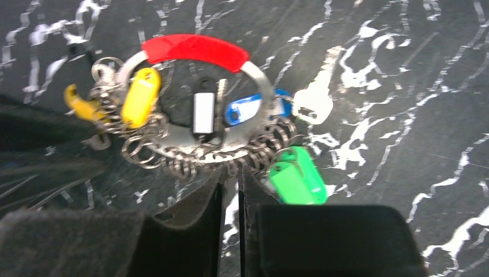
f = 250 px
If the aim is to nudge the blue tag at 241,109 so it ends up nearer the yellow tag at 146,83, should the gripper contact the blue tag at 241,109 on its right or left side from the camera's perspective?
right
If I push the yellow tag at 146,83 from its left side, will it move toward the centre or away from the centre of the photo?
toward the centre
